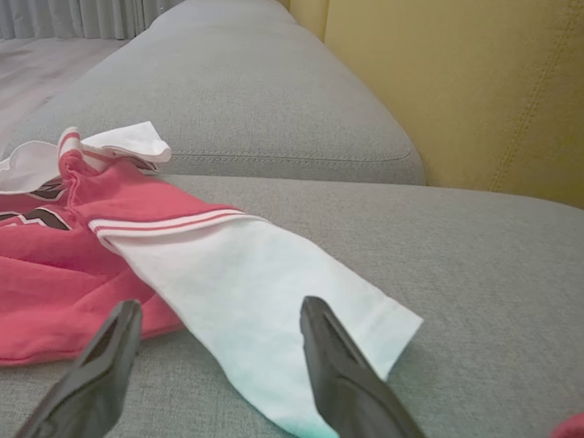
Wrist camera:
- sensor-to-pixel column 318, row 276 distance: 18 cm.
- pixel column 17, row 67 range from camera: 223 cm.
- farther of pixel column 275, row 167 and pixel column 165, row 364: Pixel column 275, row 167.
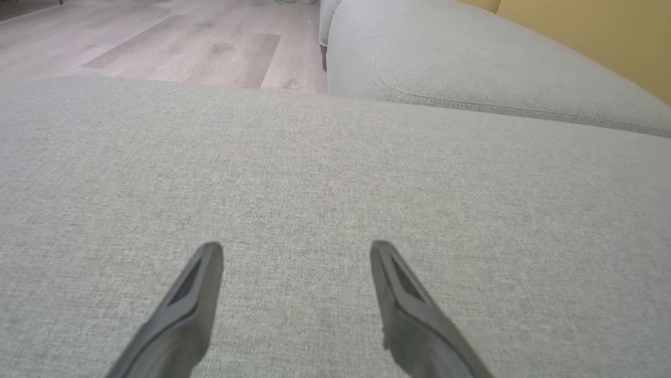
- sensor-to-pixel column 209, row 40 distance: 193 cm.
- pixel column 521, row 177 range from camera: 27 cm.
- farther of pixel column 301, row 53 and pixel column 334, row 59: Pixel column 301, row 53.
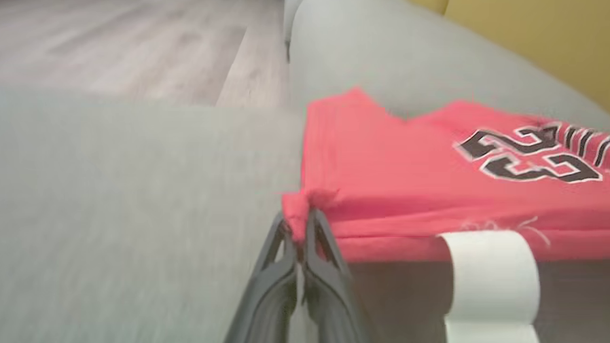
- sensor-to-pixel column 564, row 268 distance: 18 cm.
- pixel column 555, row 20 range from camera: 85 cm.
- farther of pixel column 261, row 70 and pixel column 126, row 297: Pixel column 261, row 70.
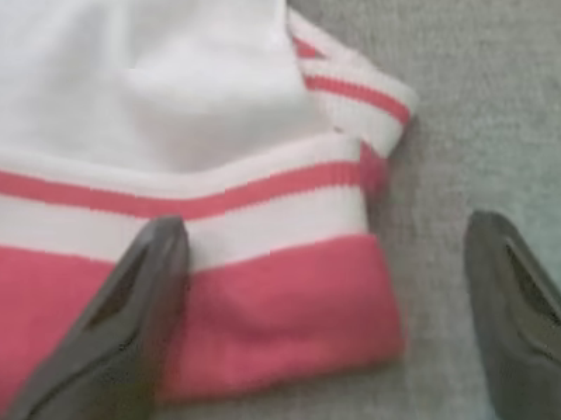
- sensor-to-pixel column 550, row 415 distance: 8 cm.
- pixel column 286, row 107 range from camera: 11 cm.
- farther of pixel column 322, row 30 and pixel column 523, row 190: Pixel column 322, row 30.
